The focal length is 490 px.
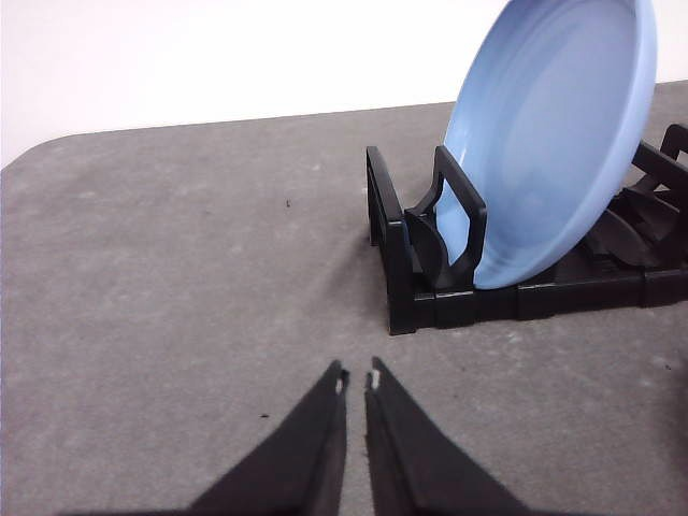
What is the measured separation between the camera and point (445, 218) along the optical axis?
14.52 inches

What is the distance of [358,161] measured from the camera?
539mm

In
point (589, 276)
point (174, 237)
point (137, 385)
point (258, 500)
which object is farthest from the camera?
point (174, 237)

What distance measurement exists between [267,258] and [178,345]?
103 millimetres

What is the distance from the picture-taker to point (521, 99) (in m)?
0.34

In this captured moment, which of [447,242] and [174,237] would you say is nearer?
[447,242]

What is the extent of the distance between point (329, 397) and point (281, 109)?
645 mm

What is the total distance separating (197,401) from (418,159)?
0.36 metres

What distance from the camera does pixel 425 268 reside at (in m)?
0.33

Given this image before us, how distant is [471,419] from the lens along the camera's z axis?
0.24 m

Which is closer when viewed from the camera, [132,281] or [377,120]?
[132,281]

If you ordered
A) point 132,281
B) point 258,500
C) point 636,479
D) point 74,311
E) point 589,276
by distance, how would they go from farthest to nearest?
point 132,281 > point 74,311 > point 589,276 > point 636,479 > point 258,500

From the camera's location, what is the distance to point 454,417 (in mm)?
247

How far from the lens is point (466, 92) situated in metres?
0.38

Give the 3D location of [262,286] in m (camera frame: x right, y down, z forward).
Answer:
(-0.068, 0.021, 0.351)

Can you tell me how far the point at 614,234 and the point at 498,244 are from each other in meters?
0.09

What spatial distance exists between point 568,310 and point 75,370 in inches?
11.85

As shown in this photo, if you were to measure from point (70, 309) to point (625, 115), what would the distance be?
0.35 m

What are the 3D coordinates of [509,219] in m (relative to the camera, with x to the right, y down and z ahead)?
(0.102, -0.025, 0.330)

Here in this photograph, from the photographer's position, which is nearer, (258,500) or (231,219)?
(258,500)

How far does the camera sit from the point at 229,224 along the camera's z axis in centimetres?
43.3

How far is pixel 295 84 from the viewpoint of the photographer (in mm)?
676

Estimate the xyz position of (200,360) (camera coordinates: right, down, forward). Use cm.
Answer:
(-9.4, 6.2, 29.2)
